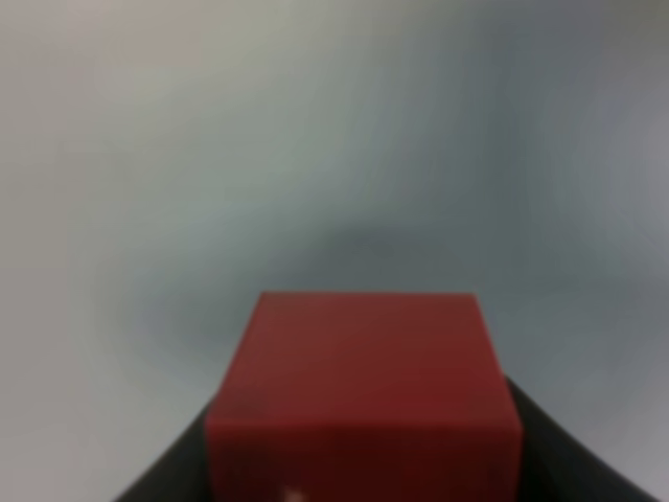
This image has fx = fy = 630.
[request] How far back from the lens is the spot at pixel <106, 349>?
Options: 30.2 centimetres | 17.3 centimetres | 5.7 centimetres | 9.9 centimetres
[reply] 17.3 centimetres
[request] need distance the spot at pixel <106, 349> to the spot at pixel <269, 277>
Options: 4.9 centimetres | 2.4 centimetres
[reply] 4.9 centimetres
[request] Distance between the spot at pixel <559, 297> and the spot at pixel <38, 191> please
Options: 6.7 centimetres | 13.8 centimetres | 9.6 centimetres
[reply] 13.8 centimetres
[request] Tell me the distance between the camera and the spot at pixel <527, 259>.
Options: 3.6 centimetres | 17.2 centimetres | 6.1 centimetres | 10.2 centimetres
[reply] 17.2 centimetres
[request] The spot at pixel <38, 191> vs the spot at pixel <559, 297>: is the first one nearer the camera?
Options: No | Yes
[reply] Yes
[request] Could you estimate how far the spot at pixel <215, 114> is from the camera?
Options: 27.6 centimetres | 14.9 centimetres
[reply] 14.9 centimetres
